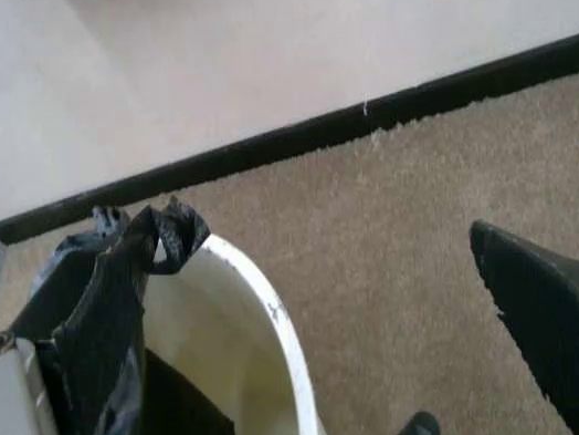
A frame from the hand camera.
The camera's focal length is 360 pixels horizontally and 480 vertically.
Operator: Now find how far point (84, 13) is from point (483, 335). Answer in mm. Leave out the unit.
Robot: 578
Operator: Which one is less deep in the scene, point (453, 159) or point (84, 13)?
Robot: point (84, 13)
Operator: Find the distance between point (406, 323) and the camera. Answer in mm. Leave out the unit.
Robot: 467
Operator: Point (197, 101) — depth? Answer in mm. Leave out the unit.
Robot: 541
